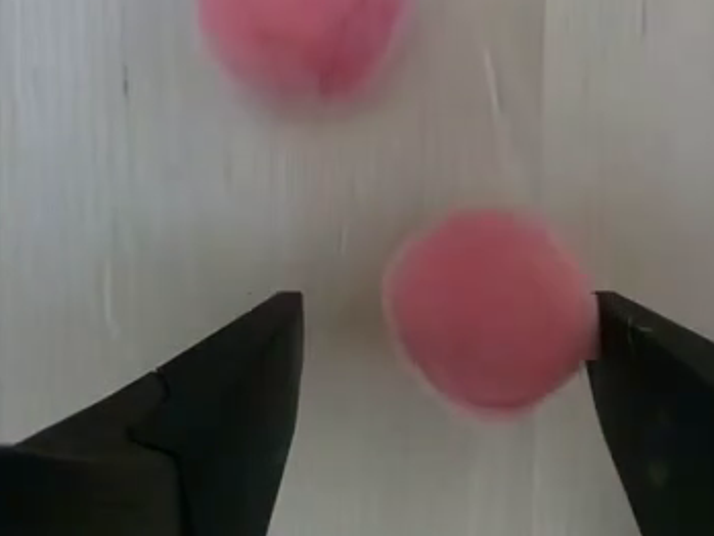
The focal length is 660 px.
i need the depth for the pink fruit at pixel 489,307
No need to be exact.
10 centimetres
